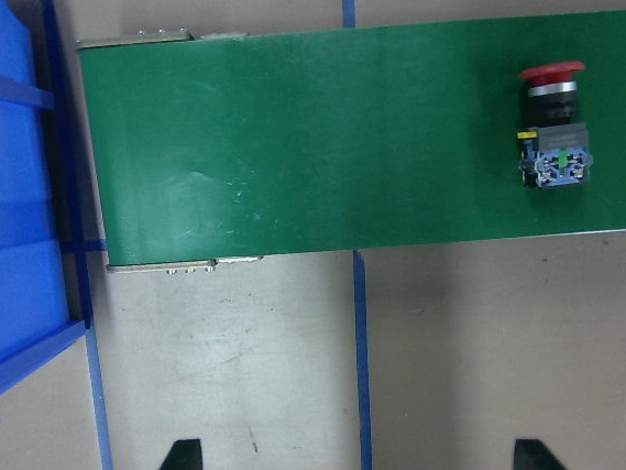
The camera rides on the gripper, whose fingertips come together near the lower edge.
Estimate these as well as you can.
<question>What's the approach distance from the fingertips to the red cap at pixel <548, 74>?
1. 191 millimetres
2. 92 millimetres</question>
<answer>1.</answer>
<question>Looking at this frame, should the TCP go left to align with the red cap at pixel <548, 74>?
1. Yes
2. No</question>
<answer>2.</answer>
